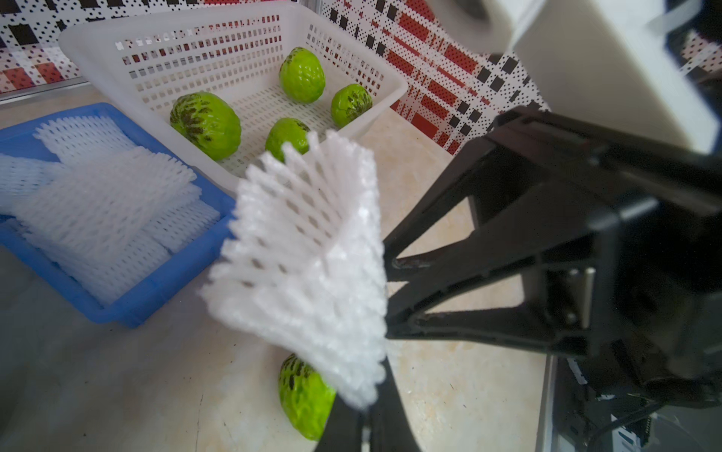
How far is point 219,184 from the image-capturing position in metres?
0.22

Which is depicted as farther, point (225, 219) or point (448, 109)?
point (448, 109)

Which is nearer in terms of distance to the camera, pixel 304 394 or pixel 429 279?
pixel 429 279

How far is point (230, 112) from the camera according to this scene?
0.31 meters

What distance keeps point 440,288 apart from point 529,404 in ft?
1.11

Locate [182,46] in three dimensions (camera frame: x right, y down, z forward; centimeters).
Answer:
(-23.8, -21.5, 33.0)

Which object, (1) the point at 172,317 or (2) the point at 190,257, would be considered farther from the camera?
(1) the point at 172,317

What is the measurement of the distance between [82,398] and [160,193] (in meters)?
0.16

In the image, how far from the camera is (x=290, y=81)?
408mm

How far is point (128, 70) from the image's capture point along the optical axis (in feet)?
0.96

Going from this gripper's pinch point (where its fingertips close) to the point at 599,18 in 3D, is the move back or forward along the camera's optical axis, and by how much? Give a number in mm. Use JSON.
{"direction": "back", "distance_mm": 38}

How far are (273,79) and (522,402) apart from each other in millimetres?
593

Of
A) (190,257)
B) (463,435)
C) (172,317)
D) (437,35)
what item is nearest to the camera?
(190,257)

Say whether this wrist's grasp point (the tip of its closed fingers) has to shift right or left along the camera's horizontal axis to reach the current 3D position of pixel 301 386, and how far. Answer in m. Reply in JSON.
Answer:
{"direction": "left", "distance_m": 0.049}

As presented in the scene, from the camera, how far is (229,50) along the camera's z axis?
0.38 metres

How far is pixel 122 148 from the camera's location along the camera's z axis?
0.27 m

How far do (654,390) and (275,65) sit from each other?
0.66 metres

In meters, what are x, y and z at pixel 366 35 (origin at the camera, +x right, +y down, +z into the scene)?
(0.004, -0.401, 0.578)

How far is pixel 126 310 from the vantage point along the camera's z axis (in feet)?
0.61

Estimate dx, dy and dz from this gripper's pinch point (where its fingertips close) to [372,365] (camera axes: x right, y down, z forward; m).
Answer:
(0.002, -0.014, -0.025)

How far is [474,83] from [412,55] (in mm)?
145

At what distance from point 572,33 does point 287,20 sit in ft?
1.66

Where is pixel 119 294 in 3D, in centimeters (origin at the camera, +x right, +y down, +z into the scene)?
(-19.3, 5.2, 19.9)

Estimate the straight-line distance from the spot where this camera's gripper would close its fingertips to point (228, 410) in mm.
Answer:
199

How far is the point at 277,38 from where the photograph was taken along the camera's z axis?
1.446 feet

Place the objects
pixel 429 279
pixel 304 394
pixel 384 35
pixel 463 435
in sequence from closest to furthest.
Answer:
pixel 429 279, pixel 304 394, pixel 463 435, pixel 384 35

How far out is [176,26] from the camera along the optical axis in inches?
12.43
